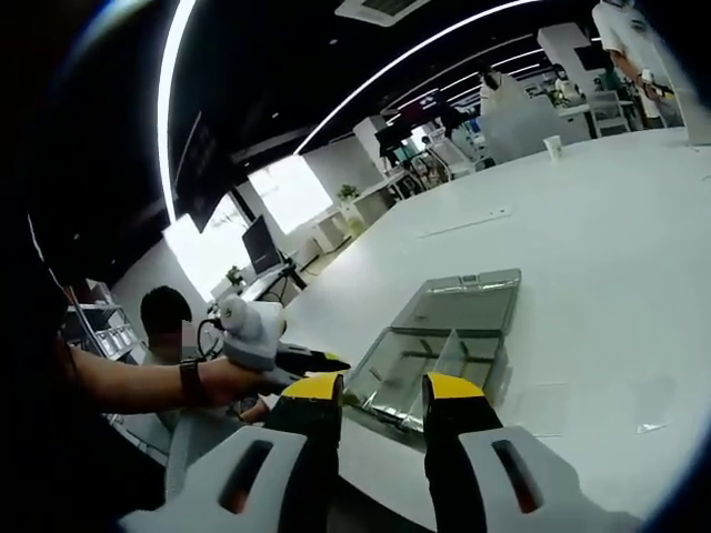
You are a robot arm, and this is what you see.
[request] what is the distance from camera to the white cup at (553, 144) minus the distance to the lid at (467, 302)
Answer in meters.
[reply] 0.245 meters
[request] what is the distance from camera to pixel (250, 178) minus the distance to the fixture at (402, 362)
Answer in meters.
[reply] 4.105 meters
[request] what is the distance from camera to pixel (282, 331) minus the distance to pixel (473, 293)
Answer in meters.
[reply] -0.062 meters
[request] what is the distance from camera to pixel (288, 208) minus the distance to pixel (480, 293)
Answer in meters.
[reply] 4.612 meters
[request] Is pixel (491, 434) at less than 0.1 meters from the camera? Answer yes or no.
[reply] yes
